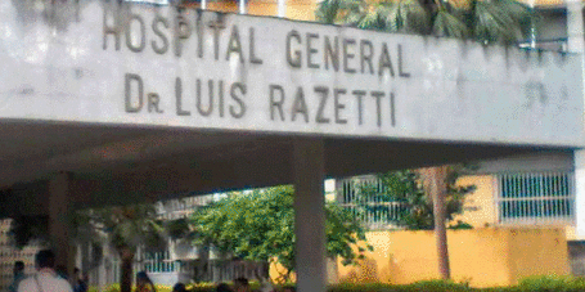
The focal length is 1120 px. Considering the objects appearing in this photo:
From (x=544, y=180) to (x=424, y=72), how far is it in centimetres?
2074

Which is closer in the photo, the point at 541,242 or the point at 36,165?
the point at 36,165

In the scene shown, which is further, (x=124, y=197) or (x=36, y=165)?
(x=124, y=197)

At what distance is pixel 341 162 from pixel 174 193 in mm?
5129

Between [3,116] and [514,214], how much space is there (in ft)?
79.0

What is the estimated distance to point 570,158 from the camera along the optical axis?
103ft

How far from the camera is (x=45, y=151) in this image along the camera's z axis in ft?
47.2

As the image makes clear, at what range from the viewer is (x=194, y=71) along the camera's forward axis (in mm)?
10389

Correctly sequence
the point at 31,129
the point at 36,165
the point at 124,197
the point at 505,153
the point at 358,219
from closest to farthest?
the point at 31,129
the point at 505,153
the point at 36,165
the point at 124,197
the point at 358,219

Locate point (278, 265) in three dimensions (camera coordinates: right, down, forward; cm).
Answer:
(-37, 316, 2950)

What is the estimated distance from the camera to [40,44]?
31.4 ft

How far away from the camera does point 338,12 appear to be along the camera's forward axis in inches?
949

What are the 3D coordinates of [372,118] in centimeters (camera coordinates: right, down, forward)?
(82, -28, 1145)

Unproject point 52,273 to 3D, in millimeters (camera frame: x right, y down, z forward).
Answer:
(-2184, 1156, 10130)

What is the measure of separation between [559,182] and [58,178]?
700 inches

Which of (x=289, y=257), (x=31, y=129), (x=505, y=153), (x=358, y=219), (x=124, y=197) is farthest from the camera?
(x=358, y=219)

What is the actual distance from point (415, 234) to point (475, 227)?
2.69 metres

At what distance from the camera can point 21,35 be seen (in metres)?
9.49

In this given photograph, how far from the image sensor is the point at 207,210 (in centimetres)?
2699

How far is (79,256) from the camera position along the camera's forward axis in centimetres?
3274

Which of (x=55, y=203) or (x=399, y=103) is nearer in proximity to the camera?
(x=399, y=103)

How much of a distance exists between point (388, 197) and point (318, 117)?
1997cm

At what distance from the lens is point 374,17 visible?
2197cm
